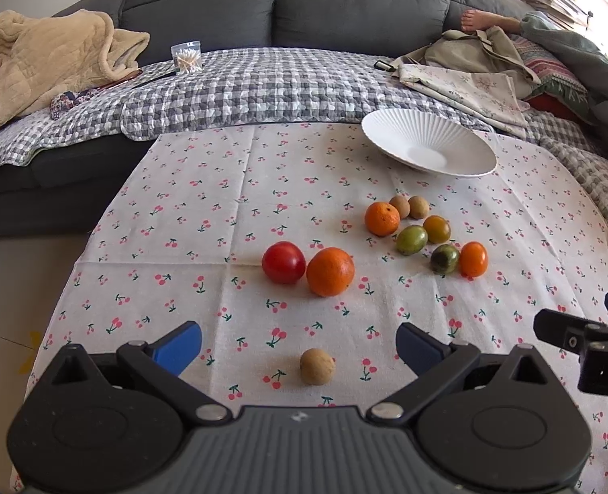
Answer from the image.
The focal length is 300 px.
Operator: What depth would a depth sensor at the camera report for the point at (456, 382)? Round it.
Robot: Around 7 centimeters.
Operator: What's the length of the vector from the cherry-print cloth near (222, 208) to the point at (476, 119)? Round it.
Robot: Looks like 52 centimeters.
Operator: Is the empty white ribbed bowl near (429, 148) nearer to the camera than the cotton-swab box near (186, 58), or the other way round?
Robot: Going with the empty white ribbed bowl.
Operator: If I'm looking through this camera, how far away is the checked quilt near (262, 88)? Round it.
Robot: Estimated at 50 centimeters.
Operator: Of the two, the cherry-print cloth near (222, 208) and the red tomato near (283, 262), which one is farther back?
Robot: My answer is the cherry-print cloth.
